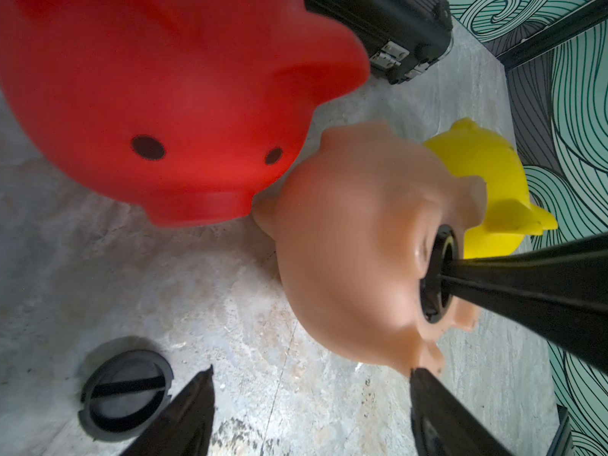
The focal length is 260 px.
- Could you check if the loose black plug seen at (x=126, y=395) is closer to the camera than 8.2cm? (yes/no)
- no
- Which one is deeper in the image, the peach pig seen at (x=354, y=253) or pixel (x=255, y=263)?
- Pixel (x=255, y=263), I'd say.
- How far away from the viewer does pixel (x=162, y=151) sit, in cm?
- Close to 7.7cm.
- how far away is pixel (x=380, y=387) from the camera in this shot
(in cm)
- Depth: 21.9cm.
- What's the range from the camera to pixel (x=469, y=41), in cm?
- It's 45.3cm away.
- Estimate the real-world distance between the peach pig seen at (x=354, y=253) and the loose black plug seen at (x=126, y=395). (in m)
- Close to 0.121m.
